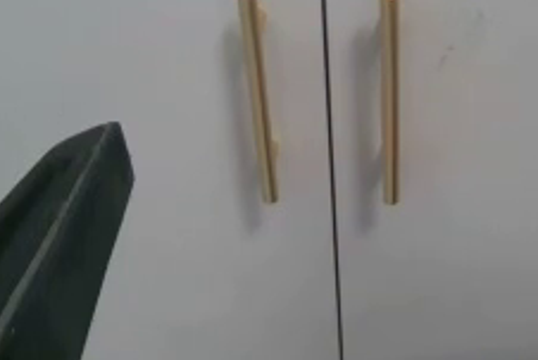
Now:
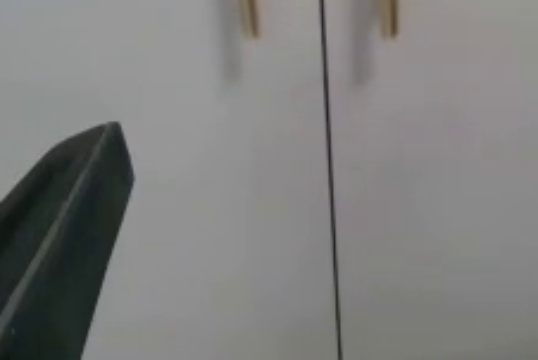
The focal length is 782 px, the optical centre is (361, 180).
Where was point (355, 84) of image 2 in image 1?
[361, 232]
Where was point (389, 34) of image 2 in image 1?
[390, 201]
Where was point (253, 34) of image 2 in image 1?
[271, 199]
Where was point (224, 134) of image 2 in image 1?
[244, 271]
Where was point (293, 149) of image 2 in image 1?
[305, 283]
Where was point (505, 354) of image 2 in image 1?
out of view
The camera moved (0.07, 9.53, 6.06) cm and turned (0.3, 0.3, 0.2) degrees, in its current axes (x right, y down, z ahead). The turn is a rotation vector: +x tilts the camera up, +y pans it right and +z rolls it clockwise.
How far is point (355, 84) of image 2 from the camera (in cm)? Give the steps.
Match in image 1: (361, 232)
Lens distortion: small
With the camera's turn undone = (361, 232) rotated by (-0.3, -0.3, -0.2) degrees = (357, 236)
Parallax in y = 236 − 84 = 152 px
Pixels from centre = 236 − 180 = 56 px
Depth = (focal length × move down − pixels from centre × move ahead) ÷ parallax = (782 × 9.53 − 56 × 6.06) ÷ 152 = (7452.46 − 339.36) ÷ 152 = 7113.1 ÷ 152 = 46.8 cm
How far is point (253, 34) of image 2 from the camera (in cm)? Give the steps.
Match in image 1: (271, 199)
Lens distortion: small
With the camera's turn undone = (271, 199) rotated by (-0.3, -0.3, -0.2) degrees = (267, 203)
Parallax in y = 203 − 34 = 169 px
Pixels from centre = 203 − 180 = 23 px
Depth = (focal length × move down − pixels from centre × move ahead) ÷ parallax = (782 × 9.53 − 23 × 6.06) ÷ 169 = (7452.46 − 139.38) ÷ 169 = 7313.08 ÷ 169 = 43.3 cm
